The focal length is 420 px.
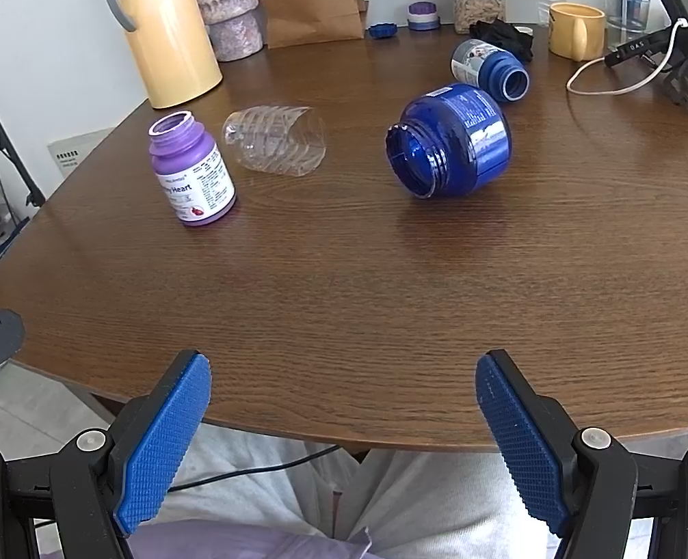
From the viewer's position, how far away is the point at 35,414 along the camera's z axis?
1180 millimetres

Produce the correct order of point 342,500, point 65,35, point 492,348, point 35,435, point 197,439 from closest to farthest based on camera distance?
point 492,348, point 197,439, point 342,500, point 65,35, point 35,435

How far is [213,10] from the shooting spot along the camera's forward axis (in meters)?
0.66

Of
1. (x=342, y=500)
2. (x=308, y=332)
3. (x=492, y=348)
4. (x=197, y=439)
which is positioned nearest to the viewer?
(x=492, y=348)

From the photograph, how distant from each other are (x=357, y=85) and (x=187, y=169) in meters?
0.31

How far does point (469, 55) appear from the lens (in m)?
0.43

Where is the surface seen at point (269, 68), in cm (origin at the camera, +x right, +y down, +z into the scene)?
(-13.4, -37.0, 67.0)

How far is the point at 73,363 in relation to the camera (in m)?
0.30

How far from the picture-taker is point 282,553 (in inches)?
9.06

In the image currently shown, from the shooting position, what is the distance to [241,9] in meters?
0.68

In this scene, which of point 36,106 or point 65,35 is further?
point 36,106

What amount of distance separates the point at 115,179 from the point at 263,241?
0.30 m

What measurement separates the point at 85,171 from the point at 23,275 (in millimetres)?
221

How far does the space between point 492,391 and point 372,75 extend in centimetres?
56.1

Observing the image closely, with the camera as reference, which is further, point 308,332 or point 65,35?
point 65,35

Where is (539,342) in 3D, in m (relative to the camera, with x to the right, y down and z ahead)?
(0.122, 0.041, 0.242)

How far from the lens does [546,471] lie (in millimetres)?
69

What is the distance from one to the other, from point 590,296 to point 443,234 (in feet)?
0.40

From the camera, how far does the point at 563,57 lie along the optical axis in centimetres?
52.2

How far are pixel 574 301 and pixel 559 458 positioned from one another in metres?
0.22

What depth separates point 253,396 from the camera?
0.26 m

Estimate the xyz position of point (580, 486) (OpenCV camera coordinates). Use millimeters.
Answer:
(45, 41, 64)

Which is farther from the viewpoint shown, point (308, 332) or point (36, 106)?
point (36, 106)
